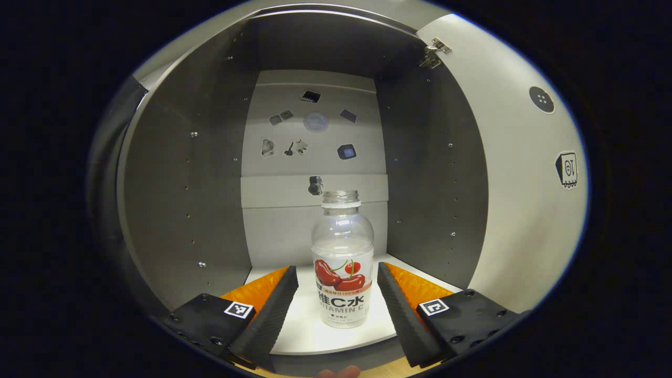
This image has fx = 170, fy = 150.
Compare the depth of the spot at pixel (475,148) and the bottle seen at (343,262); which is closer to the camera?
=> bottle seen at (343,262)
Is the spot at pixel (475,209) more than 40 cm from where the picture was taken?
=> No
